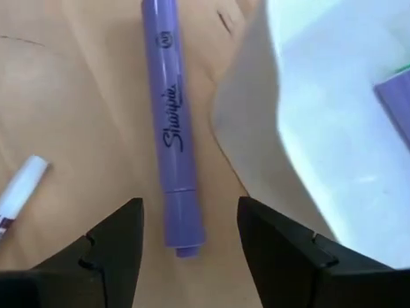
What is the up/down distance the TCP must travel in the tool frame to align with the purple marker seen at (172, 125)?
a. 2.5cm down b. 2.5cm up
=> b
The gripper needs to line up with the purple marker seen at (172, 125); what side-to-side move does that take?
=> 0.8cm left
